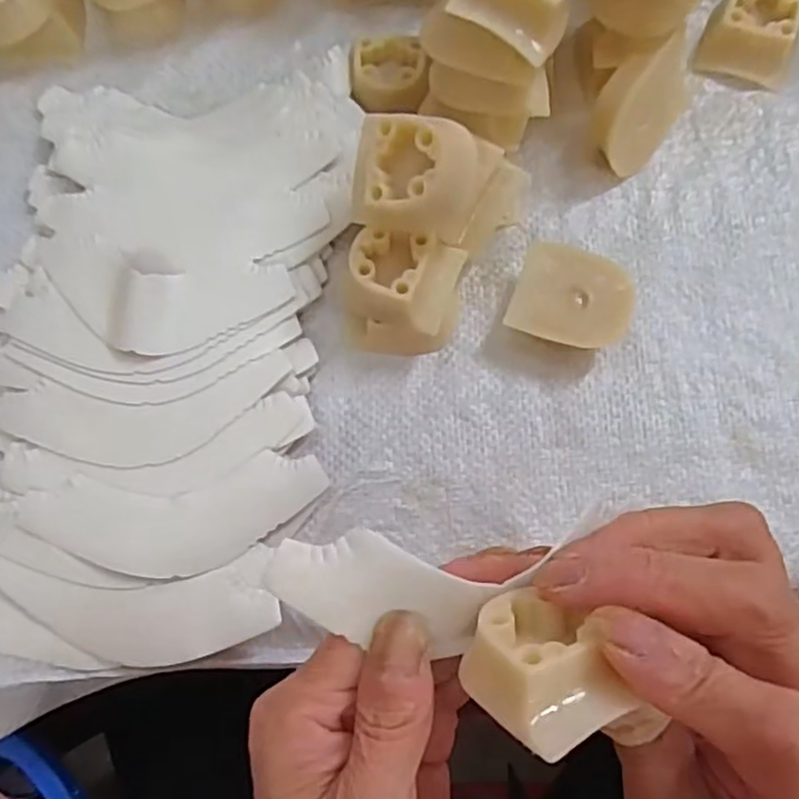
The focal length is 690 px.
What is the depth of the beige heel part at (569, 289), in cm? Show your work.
Edges: (517, 279), (631, 320)
Actual span ≈ 4.9 cm
Span in the image = sqrt((631 - 517)^2 + (320 - 279)^2) = 121 px
Distance = focal length * actual span / span in the image = 690 * 4.9 / 121 = 27.9 cm
